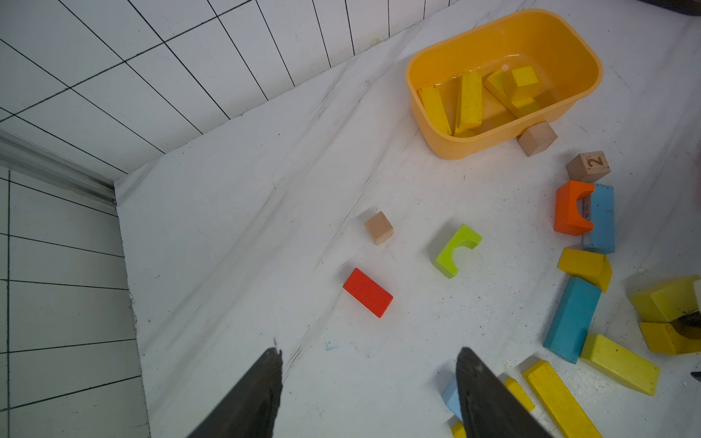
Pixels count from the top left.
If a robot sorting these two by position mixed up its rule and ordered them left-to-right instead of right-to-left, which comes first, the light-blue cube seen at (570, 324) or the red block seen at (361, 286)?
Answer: the red block
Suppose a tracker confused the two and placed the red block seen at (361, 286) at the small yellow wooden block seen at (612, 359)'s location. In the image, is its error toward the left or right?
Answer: right
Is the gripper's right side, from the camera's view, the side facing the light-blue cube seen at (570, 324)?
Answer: yes
